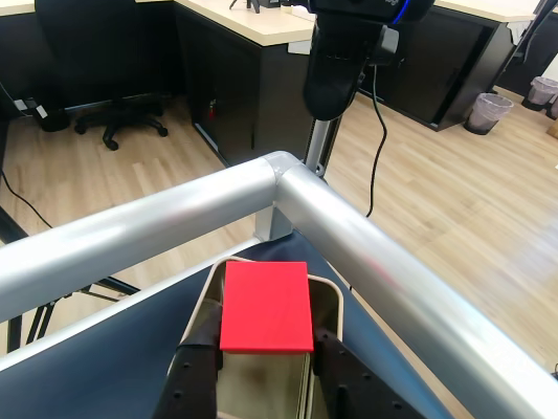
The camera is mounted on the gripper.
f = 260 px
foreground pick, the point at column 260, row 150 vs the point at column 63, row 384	the point at column 63, row 384
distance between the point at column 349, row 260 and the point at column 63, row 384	21 cm
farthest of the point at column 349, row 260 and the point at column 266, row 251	the point at column 266, row 251
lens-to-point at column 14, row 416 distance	14 cm
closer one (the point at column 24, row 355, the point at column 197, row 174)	the point at column 24, row 355
